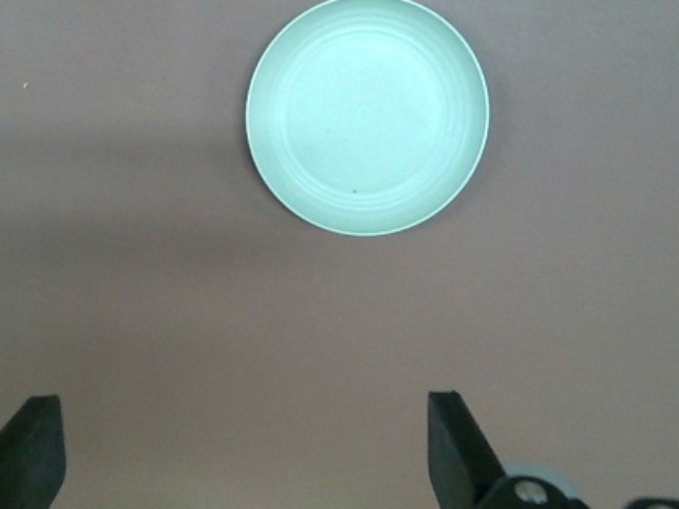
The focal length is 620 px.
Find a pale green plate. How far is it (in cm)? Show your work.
Pixel: (366, 96)
Endpoints: (246, 114), (488, 114)
Apparent size = 488 − 246 = 242 px
Real size ≈ 22.5 cm
Depth = focal length × real size / apparent size = 620 × 22.5 / 242 = 57.6 cm
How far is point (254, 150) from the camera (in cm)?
58.7
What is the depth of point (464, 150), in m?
0.58
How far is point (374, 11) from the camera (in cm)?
56.6
